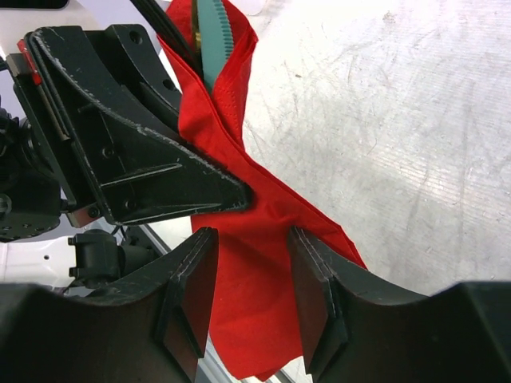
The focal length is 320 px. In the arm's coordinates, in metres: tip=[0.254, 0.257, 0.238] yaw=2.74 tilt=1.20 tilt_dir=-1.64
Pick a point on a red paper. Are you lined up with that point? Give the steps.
Red paper: pixel (254, 333)
Spot straight below the gripper: (247, 229)
Error right in the image ~ -0.018 m (as if seen from straight overhead; perspective puts the point's pixel right of the landing spot)
Error up in the image ~ -0.053 m
Image right, in the arm's axes = (cos(yaw), sin(yaw)) = (cos(2.74), sin(2.74)) = (-0.920, 0.391)
Image up, in the arm's axes = (-sin(yaw), cos(yaw)) = (-0.391, -0.920)
Move = error right * image right + error up * image up = -0.018 * (-0.920, 0.391) + (-0.053) * (-0.391, -0.920) = (0.037, 0.042) m
Goal = tip + move = (0.254, 0.257) + (0.037, 0.042) = (0.291, 0.299) m
Distance to move = sqrt(0.037**2 + 0.042**2) = 0.056 m
Lined up (within 0.02 m)? 0.056 >= 0.02, so no
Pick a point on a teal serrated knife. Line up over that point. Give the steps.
Teal serrated knife: pixel (217, 43)
Spot straight below the gripper: (247, 229)
Error right in the image ~ 0.021 m (as if seen from straight overhead; perspective puts the point's pixel left of the landing spot)
Error up in the image ~ 0.065 m
Image right, in the arm's axes = (cos(yaw), sin(yaw)) = (cos(2.74), sin(2.74)) = (-0.920, 0.391)
Image up, in the arm's axes = (-sin(yaw), cos(yaw)) = (-0.391, -0.920)
Move = error right * image right + error up * image up = 0.021 * (-0.920, 0.391) + 0.065 * (-0.391, -0.920) = (-0.045, -0.052) m
Goal = tip + move = (0.254, 0.257) + (-0.045, -0.052) = (0.209, 0.205) m
Distance to move = sqrt((-0.045)**2 + (-0.052)**2) = 0.069 m
Lined up already (within 0.02 m)? 0.069 >= 0.02, so no
